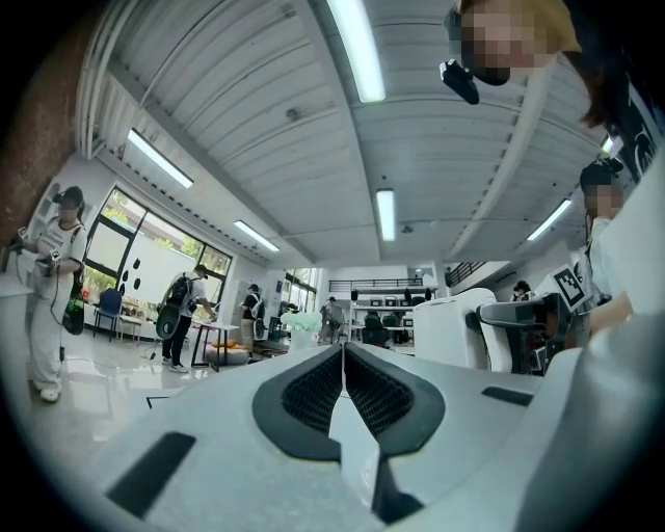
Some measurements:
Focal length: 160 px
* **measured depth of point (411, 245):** 3.499 m
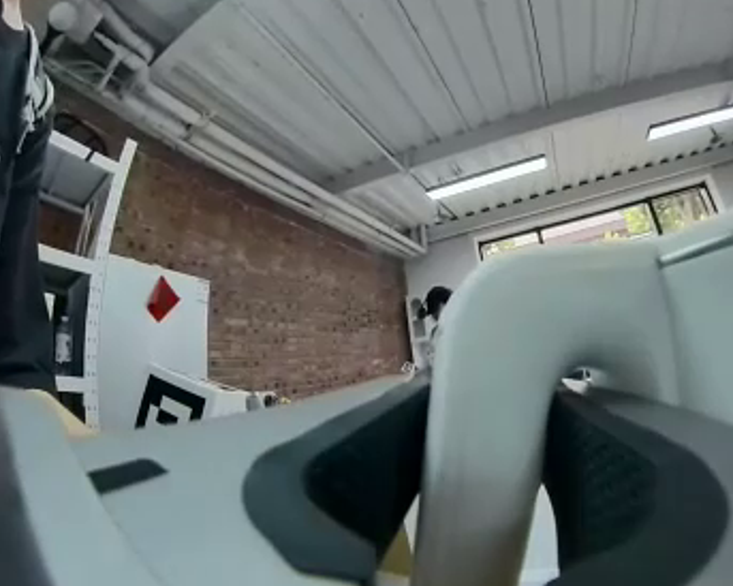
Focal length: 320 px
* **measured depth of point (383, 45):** 1.697 m
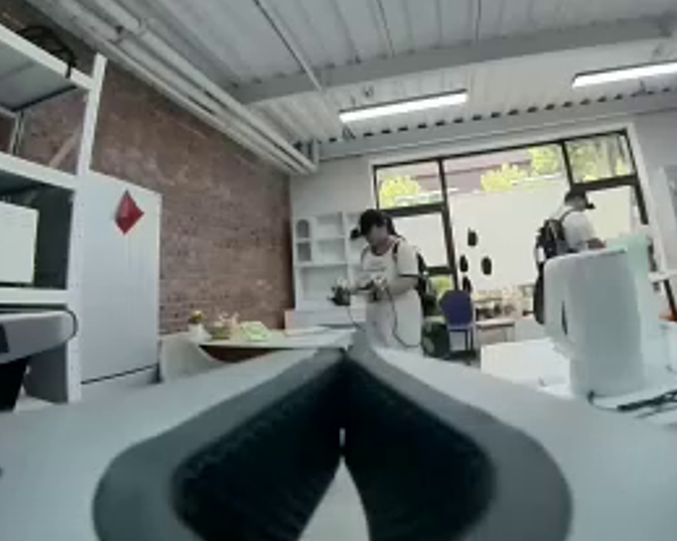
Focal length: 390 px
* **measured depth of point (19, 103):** 1.444 m
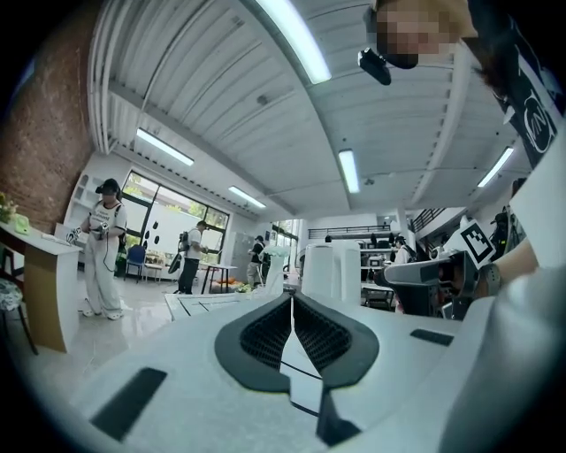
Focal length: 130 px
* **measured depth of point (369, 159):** 2.075 m
